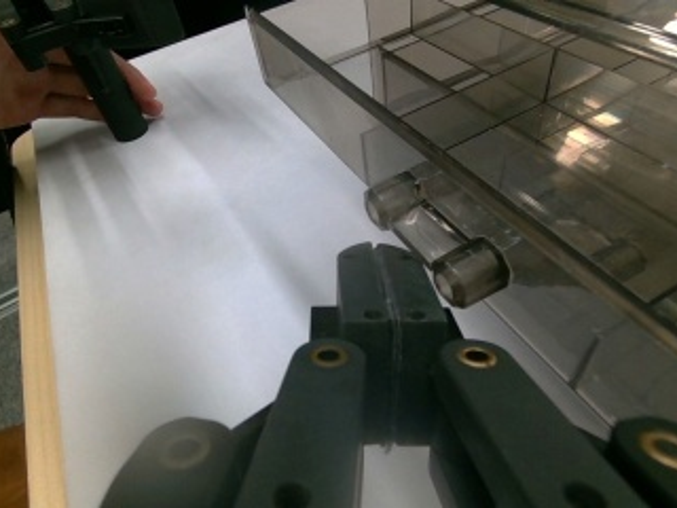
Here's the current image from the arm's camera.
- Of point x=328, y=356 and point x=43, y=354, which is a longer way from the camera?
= point x=43, y=354
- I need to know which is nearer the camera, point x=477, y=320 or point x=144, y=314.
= point x=477, y=320
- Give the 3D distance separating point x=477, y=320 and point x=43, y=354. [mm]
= 208
